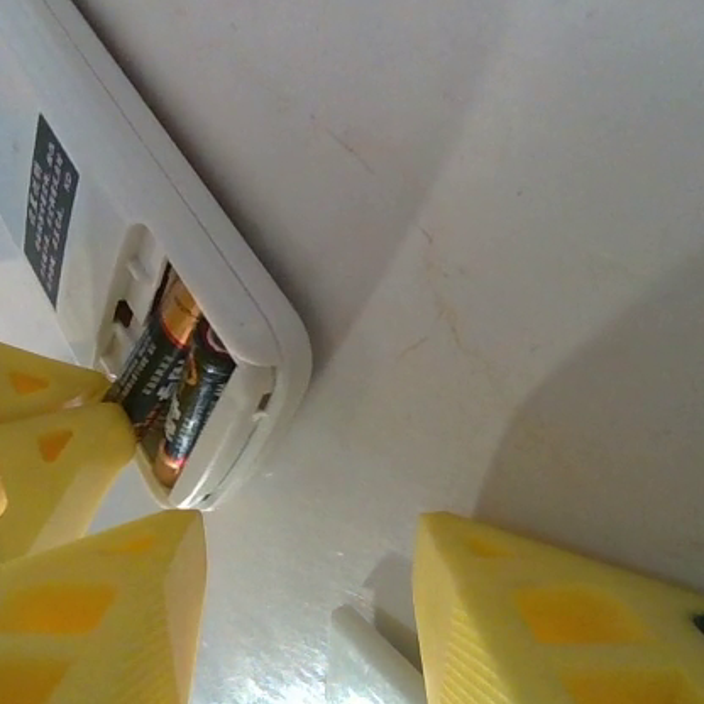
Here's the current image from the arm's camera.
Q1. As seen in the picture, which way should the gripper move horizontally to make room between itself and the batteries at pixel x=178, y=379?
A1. right

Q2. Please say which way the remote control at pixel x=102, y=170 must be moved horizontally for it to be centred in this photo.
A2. right

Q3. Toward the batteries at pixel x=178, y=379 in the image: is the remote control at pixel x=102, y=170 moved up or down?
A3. down

